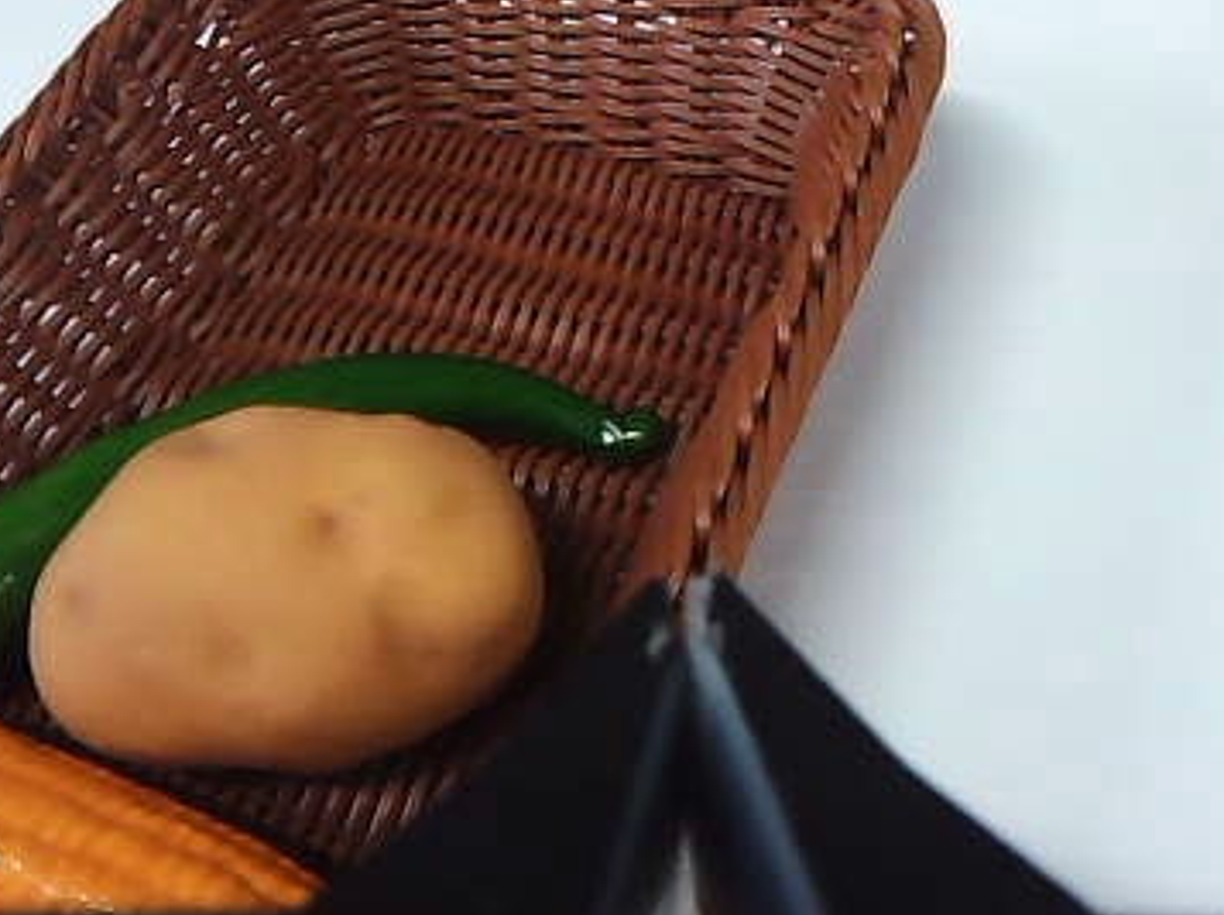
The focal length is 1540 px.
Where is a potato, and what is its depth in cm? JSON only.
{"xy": [293, 591], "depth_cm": 25.9}
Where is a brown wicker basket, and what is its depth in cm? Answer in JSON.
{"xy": [581, 145], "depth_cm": 39.8}
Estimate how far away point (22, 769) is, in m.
0.26
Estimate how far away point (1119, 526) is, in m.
0.33
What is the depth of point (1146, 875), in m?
0.28
